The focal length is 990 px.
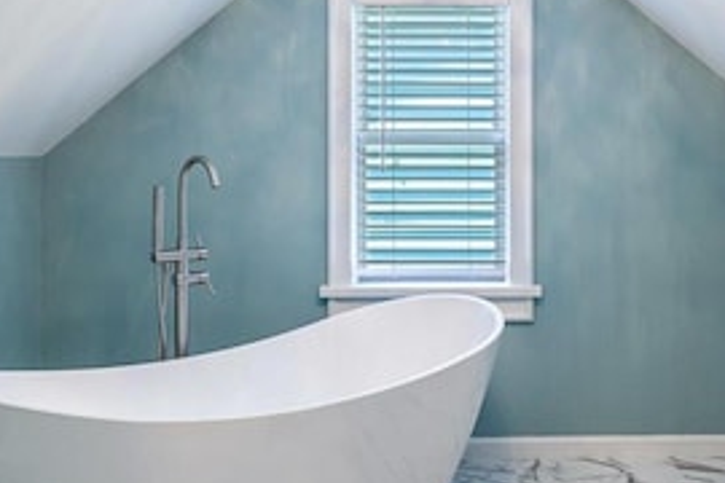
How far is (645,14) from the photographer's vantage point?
371 cm

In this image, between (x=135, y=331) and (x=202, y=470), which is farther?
(x=135, y=331)

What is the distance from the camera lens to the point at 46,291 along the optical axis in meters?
3.98

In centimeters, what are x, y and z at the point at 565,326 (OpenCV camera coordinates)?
(80, 33, 383)

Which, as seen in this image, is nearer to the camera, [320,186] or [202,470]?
[202,470]

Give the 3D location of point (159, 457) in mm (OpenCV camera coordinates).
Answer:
(-431, 465, 2227)

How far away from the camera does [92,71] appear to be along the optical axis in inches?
134

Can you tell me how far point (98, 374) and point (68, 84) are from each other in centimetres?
99

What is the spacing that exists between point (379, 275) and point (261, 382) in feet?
2.46

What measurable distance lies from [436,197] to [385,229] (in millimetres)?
240

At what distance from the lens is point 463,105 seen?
3870 millimetres

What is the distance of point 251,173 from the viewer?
3878mm

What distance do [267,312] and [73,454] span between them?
68.9 inches

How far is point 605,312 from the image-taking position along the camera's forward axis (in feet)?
12.5

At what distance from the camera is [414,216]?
155 inches

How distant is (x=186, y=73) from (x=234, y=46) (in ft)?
0.70

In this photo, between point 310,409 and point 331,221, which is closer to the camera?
point 310,409

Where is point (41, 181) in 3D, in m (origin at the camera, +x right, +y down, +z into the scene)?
(-1.22, -0.24, 3.95)

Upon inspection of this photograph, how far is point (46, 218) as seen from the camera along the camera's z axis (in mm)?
3960

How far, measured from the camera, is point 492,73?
152 inches

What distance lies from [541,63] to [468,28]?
1.06 feet
